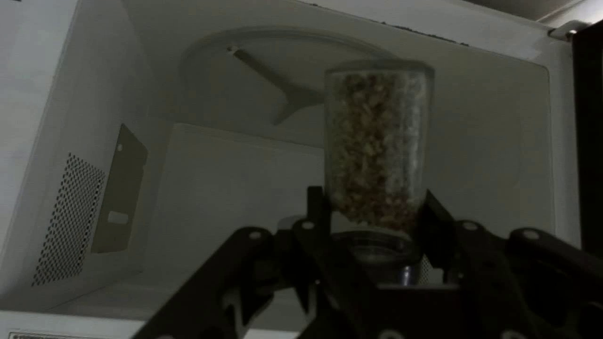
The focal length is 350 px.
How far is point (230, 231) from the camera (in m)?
0.532
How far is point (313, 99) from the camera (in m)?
0.407
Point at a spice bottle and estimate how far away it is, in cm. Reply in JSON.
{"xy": [379, 145], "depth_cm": 13.0}
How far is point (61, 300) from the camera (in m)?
0.253
